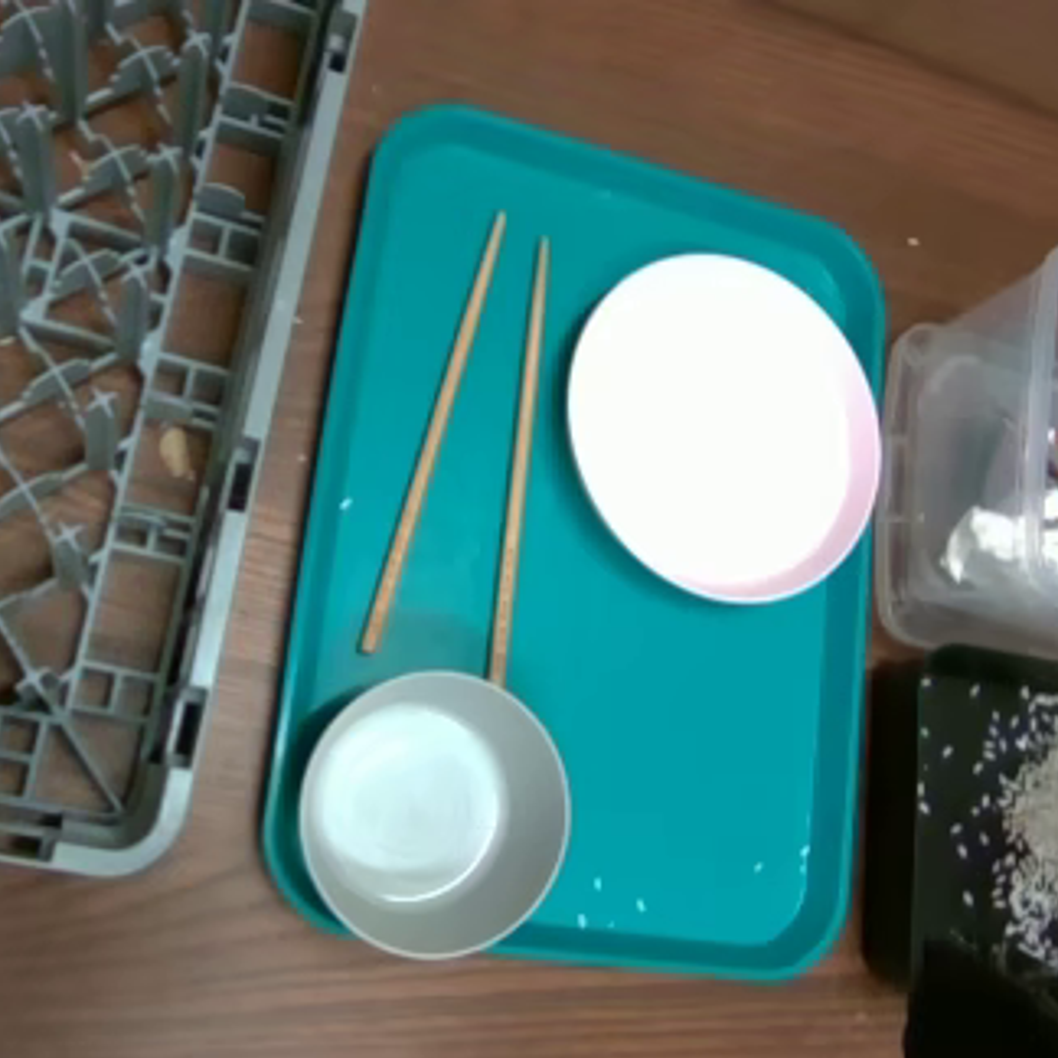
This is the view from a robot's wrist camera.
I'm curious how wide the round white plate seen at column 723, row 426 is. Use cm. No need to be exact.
19
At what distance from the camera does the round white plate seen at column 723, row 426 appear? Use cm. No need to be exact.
57
